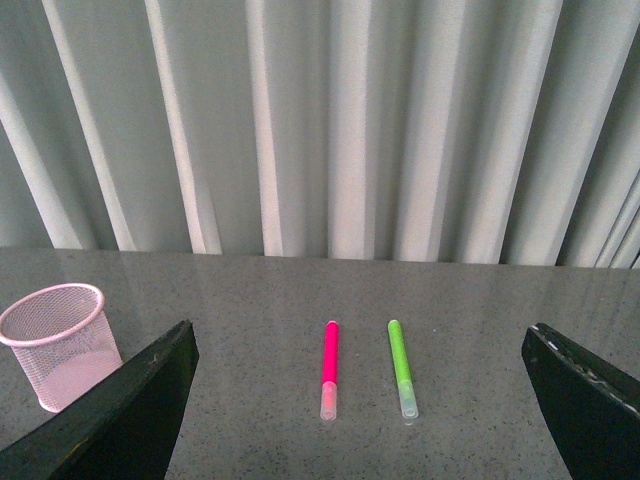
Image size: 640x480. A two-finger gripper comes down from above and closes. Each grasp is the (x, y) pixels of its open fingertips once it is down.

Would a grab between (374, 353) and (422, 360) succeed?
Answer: Yes

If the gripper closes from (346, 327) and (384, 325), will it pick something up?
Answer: No

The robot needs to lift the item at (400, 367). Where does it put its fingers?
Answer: [[383, 363], [415, 364]]

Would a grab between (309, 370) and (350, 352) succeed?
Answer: Yes

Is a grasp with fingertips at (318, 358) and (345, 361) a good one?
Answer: Yes

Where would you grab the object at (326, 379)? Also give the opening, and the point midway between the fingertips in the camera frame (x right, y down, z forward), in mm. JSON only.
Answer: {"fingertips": [[314, 365], [347, 366]], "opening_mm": 38, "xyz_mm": [12, 137, 449]}

